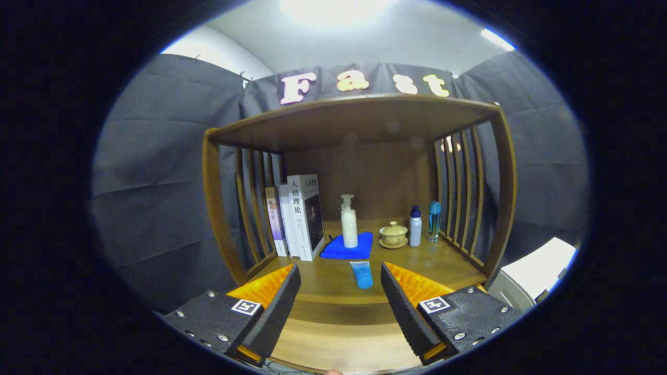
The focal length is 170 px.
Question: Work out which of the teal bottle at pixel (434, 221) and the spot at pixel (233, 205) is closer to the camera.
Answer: It's the teal bottle at pixel (434, 221).

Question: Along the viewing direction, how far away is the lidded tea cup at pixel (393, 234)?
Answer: Maybe 438mm.

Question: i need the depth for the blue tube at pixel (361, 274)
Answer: Roughly 305mm from the viewpoint.

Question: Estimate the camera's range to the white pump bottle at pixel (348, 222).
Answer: It's 467mm away.

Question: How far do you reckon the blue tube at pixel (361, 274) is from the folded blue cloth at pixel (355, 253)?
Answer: Roughly 129mm in a straight line.

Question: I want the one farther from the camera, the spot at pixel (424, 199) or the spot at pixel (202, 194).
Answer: The spot at pixel (202, 194), by depth.

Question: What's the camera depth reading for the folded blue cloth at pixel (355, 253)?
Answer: Maybe 433mm.

